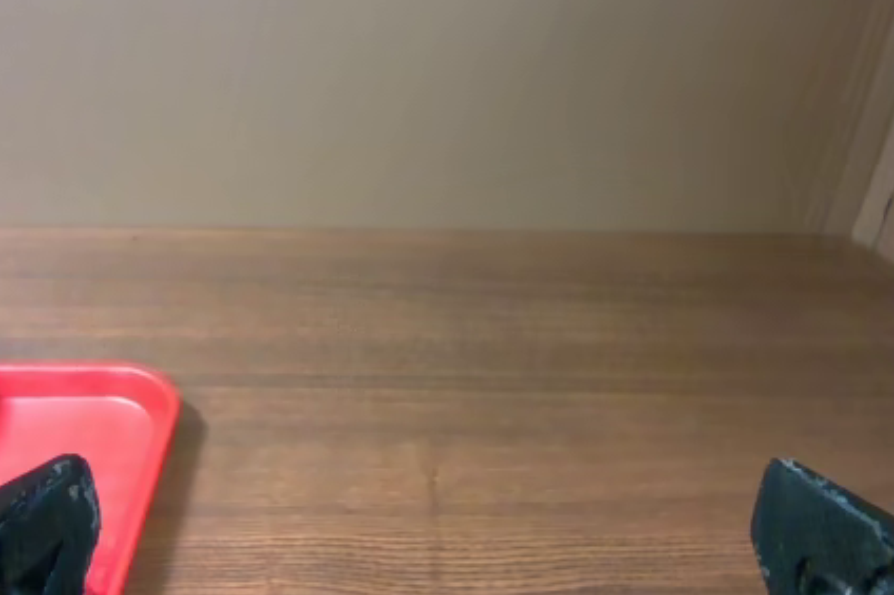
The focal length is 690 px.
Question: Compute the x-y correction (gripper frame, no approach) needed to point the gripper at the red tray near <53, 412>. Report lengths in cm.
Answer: Left by 20.6 centimeters; down by 17.0 centimeters.

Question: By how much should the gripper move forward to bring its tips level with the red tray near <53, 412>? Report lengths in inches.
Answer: Around 8.9 inches.

